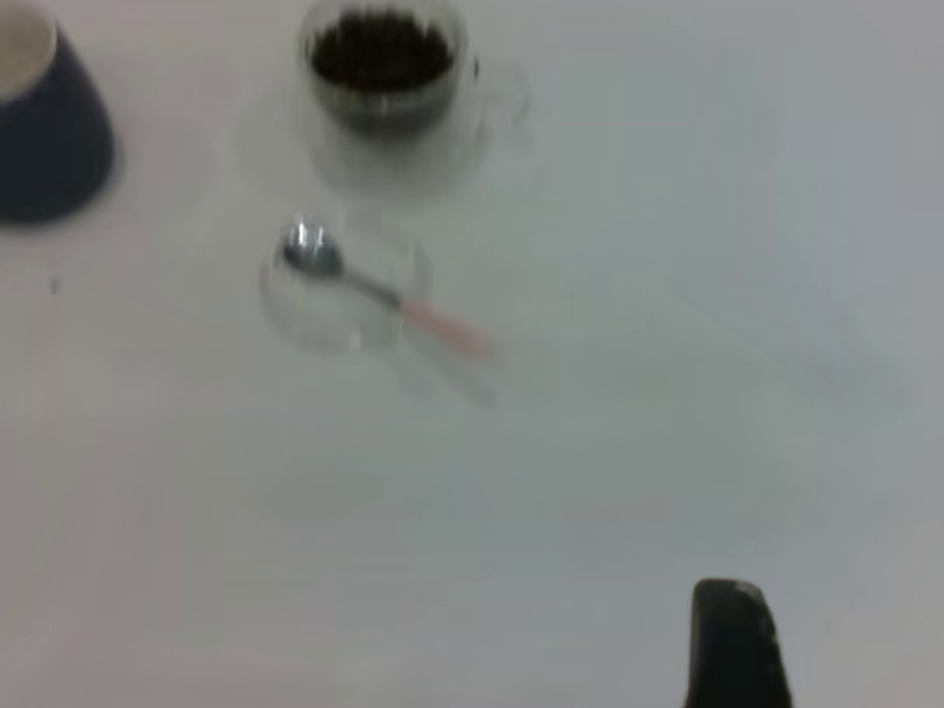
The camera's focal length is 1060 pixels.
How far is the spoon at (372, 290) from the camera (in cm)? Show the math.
Real size: about 12.6 cm
Edges: (287, 235), (473, 357)
Apparent size = sqrt((473 - 287)^2 + (357 - 235)^2) = 222 px
Distance = focal length * real size / apparent size = 1060 * 12.6 / 222 = 60.2 cm
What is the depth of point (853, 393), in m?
0.550
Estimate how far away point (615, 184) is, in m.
0.615
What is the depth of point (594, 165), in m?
0.622
